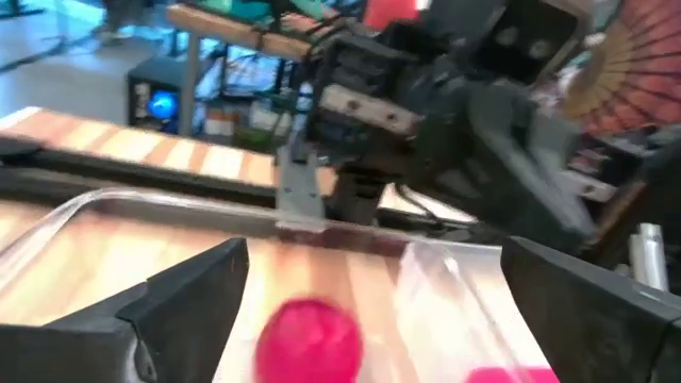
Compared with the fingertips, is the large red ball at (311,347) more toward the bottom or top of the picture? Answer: Bottom.
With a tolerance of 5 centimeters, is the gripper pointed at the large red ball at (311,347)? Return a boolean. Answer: False
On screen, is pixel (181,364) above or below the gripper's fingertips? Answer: Below.
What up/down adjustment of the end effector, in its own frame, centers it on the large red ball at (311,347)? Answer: 9.7 centimeters down.
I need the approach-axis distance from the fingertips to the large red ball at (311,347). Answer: 6.2 centimeters.
